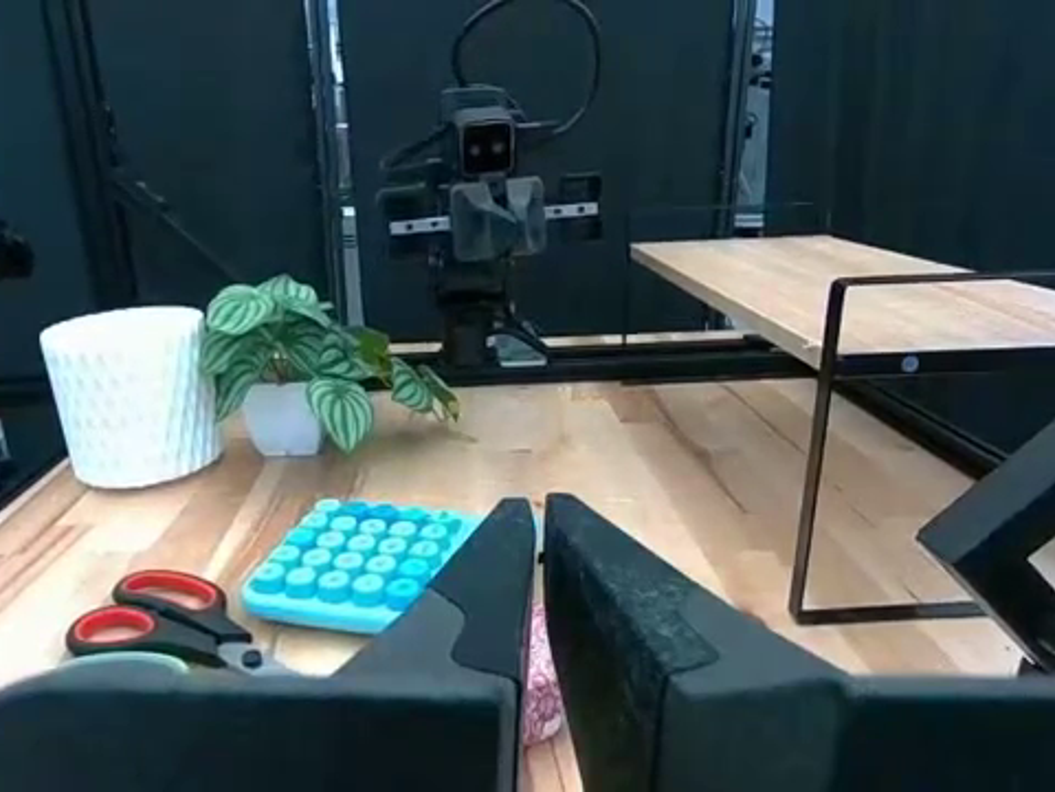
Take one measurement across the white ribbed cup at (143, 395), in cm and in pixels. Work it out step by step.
Real size ~ 11.2 cm
Edge pixels: (58, 410), (210, 384)
Size in pixels = sqrt((210 - 58)**2 + (410 - 384)**2) = 154 px
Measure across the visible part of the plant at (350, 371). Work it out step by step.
Real size ~ 21.0 cm
Edge pixels: (206, 336), (453, 397)
Size in pixels = sqrt((453 - 206)**2 + (397 - 336)**2) = 254 px
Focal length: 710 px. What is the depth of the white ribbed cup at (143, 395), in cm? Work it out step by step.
Depth = focal length * real size / size in pixels = 710 * 11.2 / 154 = 51.6 cm
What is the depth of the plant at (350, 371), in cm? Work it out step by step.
Depth = focal length * real size / size in pixels = 710 * 21.0 / 254 = 58.7 cm
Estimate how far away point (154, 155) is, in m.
1.480
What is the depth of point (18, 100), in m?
1.358
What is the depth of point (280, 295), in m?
0.575
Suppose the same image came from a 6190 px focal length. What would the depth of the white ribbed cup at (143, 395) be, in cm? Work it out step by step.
Depth = focal length * real size / size in pixels = 6190 * 11.2 / 154 = 450.2 cm
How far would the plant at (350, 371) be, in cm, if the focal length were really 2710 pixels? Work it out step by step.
Depth = focal length * real size / size in pixels = 2710 * 21.0 / 254 = 224.1 cm
